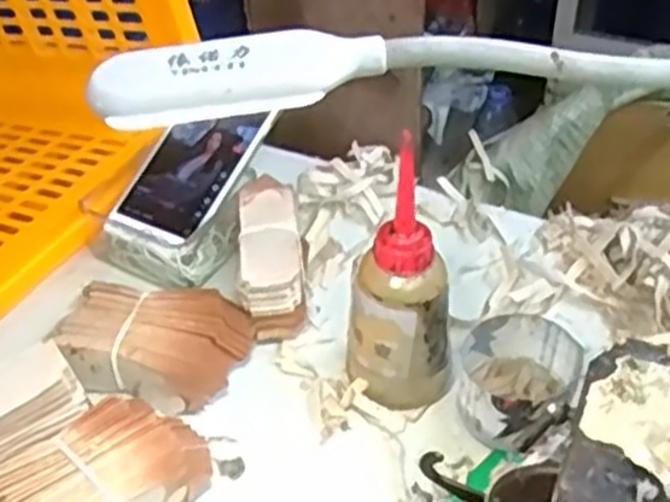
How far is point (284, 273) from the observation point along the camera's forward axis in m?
0.542

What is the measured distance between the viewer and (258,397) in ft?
1.812

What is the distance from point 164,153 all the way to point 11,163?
0.167m

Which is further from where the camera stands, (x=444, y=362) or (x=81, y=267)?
(x=81, y=267)

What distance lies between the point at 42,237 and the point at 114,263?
0.055 m

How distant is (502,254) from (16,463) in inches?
13.94

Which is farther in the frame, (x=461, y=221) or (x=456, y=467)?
(x=461, y=221)

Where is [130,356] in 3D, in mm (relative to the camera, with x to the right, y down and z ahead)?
(-125, 65, 524)

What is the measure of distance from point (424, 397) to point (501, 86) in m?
1.374

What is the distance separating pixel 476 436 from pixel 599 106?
578 millimetres

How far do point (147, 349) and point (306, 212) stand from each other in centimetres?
18.5

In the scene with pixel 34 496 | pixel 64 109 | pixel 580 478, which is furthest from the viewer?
pixel 64 109

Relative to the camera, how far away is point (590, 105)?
0.968 meters

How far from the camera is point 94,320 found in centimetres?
54.6

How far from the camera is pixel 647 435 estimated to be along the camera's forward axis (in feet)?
1.161

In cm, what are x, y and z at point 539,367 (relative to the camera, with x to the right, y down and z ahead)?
(12.8, 7.3, 53.8)

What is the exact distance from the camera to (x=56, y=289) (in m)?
0.636

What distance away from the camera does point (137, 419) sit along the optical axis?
49.0 centimetres

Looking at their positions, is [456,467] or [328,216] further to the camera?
[328,216]

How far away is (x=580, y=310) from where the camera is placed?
594 mm

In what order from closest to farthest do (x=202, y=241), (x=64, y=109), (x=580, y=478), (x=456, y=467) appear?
(x=580, y=478), (x=456, y=467), (x=202, y=241), (x=64, y=109)

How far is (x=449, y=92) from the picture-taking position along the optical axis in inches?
71.61

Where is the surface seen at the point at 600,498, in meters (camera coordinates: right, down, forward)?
(0.103, 0.096, 0.333)
